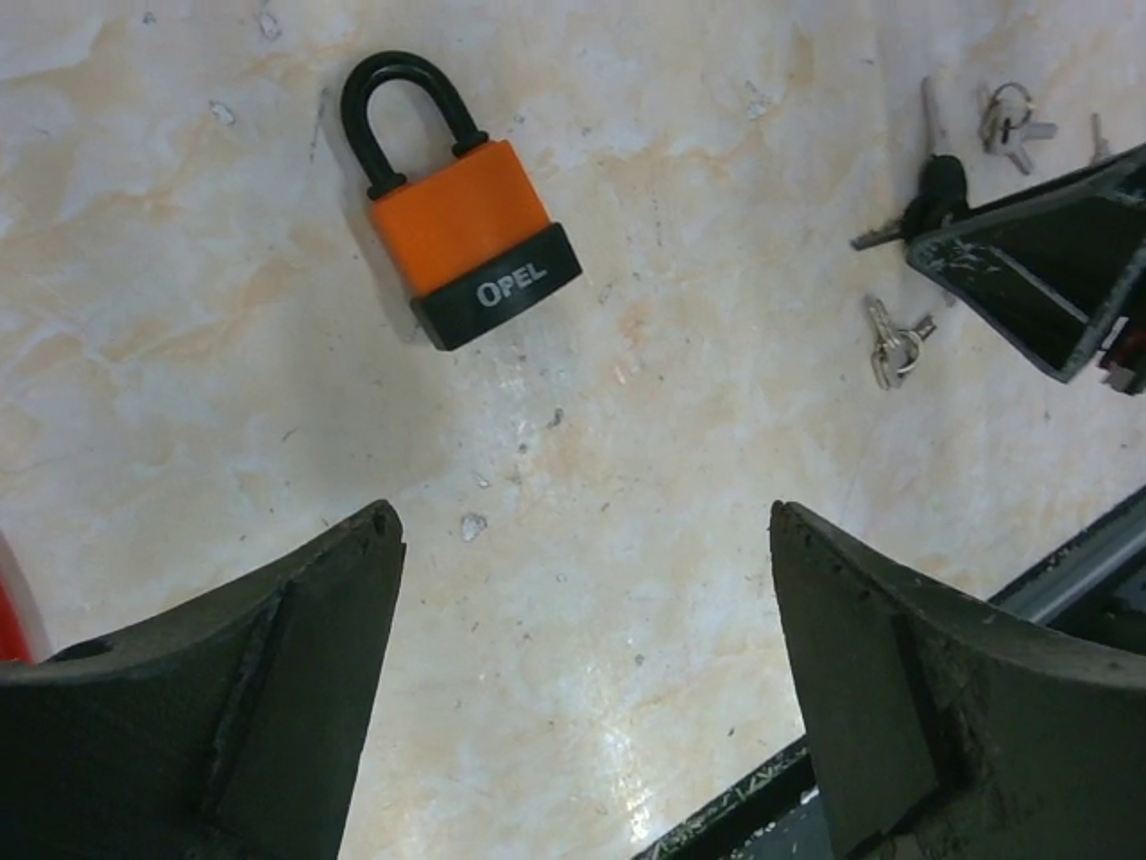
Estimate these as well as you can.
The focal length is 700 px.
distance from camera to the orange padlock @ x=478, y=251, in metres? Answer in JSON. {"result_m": 0.180}
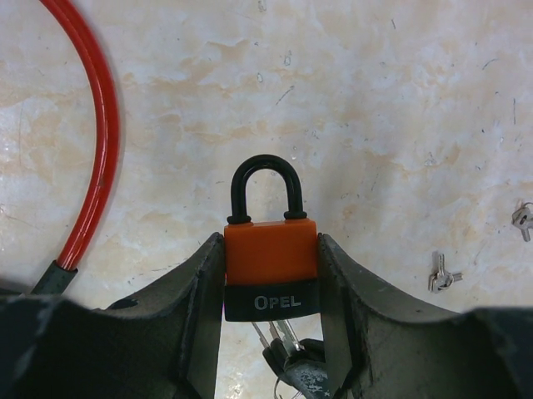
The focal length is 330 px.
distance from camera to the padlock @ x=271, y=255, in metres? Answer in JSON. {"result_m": 0.139}
